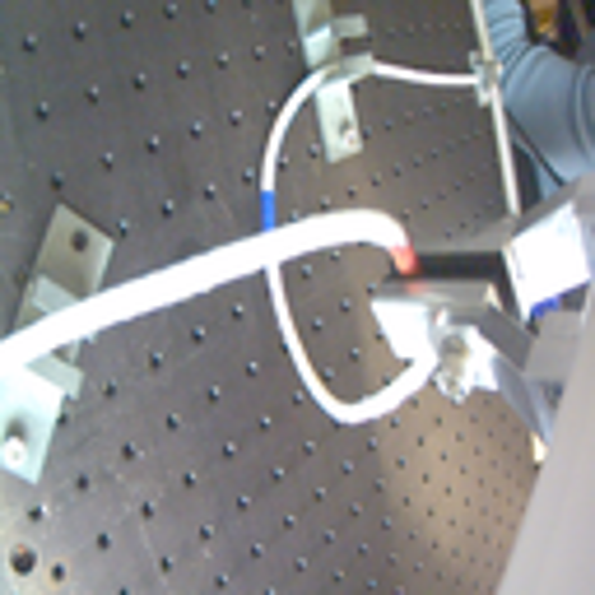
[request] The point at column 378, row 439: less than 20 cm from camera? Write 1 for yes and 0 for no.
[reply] 0
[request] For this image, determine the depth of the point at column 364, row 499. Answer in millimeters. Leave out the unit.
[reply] 331
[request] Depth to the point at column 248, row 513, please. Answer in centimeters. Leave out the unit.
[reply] 27.1
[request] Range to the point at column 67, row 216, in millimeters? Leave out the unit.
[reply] 206
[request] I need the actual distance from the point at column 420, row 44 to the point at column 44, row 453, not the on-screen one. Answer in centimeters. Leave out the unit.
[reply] 34.7
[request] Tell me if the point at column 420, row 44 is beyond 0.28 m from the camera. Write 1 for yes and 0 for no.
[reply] 1
